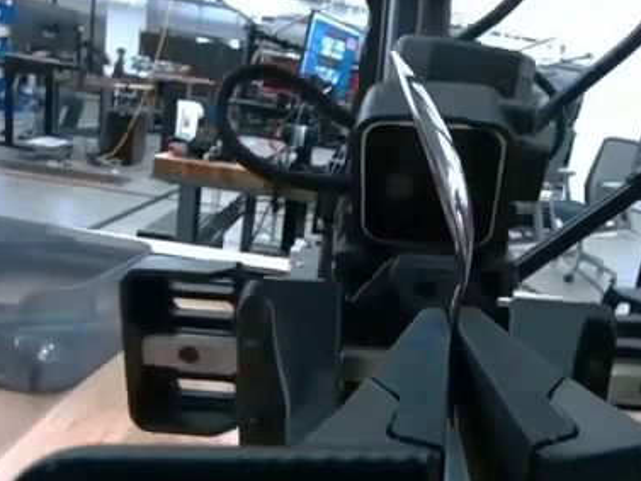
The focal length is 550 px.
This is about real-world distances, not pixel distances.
straight-line distance the point at x=369, y=260 to the point at x=288, y=374:
5.7 cm
the point at x=369, y=260 distance from lens:
18.3 cm
depth margin the point at x=67, y=34 over the point at x=215, y=347:
490.0 cm
the point at x=322, y=63 z-depth:
270.9 cm
farther target (the point at x=288, y=374, the point at x=63, y=427):
the point at x=63, y=427
measured depth of the point at x=510, y=325:
14.1 cm
